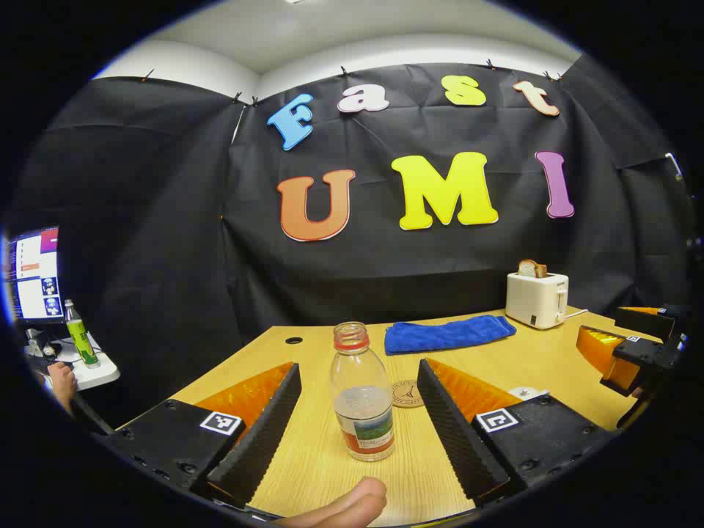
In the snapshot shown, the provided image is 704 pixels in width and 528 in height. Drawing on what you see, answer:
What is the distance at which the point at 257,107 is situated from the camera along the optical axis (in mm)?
849

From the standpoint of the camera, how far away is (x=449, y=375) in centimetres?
11.3

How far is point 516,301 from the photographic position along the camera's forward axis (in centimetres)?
55.4

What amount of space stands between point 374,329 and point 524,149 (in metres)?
0.927

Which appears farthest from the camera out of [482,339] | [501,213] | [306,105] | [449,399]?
[306,105]

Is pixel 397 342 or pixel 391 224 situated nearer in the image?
pixel 397 342

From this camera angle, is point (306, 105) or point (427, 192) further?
point (306, 105)

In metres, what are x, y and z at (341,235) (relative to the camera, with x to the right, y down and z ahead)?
(-0.034, -0.105, 0.733)

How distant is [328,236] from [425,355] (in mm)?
494

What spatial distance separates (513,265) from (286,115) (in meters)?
1.142

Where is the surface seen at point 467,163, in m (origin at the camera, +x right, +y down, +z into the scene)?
(0.384, -0.386, 0.645)

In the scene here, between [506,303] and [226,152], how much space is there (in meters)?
1.277

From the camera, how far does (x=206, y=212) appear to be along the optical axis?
2.399 ft

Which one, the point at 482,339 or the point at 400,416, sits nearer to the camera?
the point at 400,416

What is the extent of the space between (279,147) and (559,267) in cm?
120.1

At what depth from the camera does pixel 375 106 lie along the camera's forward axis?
0.718m

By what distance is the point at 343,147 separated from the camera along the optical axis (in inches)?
29.91

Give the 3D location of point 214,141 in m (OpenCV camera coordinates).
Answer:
(-0.602, -0.598, 0.740)

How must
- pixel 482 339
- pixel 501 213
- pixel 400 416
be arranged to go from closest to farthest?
pixel 400 416
pixel 482 339
pixel 501 213

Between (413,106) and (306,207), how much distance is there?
626 millimetres

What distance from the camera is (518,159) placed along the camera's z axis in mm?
600

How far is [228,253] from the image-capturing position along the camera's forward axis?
0.779 m

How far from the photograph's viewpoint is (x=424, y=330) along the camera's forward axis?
1.762 ft
